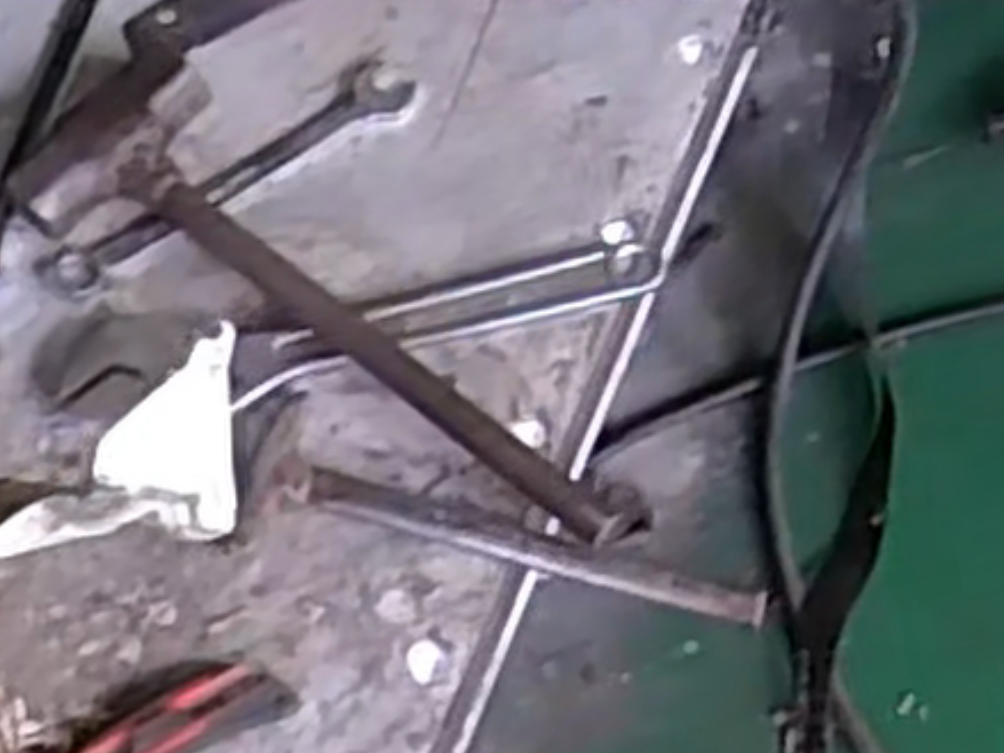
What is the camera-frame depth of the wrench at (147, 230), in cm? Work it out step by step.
Opposite edges: (54, 290), (404, 75)
Physical size across the view ≈ 26.0 cm
Size in the image = √((404 - 54)² + (290 - 75)²) = 411 px
Focal length ≈ 1730 px
Depth = focal length · physical size / size in the image = 1730 · 26.0 / 411 = 109.4 cm
